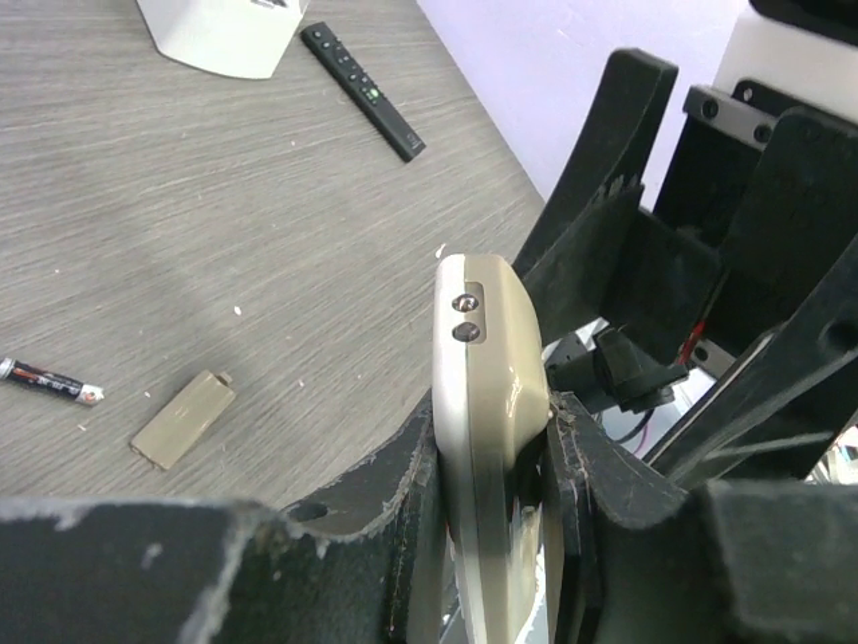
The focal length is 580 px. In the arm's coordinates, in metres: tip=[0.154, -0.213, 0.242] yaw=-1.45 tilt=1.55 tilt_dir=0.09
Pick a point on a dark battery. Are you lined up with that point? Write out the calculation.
Dark battery: pixel (15, 372)
Going straight down, the gripper lands at: (137, 567)
Offset right in the image ≈ -0.082 m
Offset up in the image ≈ 0.067 m
Image right, in the arm's axes = (cos(yaw), sin(yaw)) = (cos(-1.45), sin(-1.45)) = (0.121, -0.993)
Image up, in the arm's axes = (-sin(yaw), cos(yaw)) = (0.993, 0.121)
Move = offset right × image right + offset up × image up = -0.082 × (0.121, -0.993) + 0.067 × (0.993, 0.121) = (0.057, 0.090) m
Goal = tip + move = (0.154, -0.213) + (0.057, 0.090) = (0.211, -0.123) m
Length of the move = √(0.057² + 0.090²) = 0.107 m
Lined up (within 0.02 m)? 0.107 ≥ 0.02, so no
